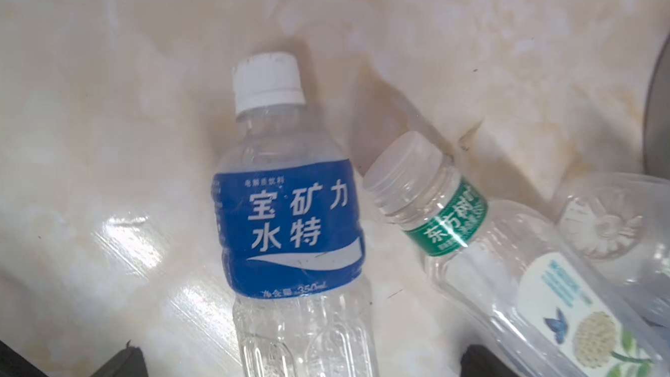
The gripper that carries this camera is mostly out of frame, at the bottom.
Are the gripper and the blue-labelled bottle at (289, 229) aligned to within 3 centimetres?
yep
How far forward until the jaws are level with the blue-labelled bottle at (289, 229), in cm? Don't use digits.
four centimetres
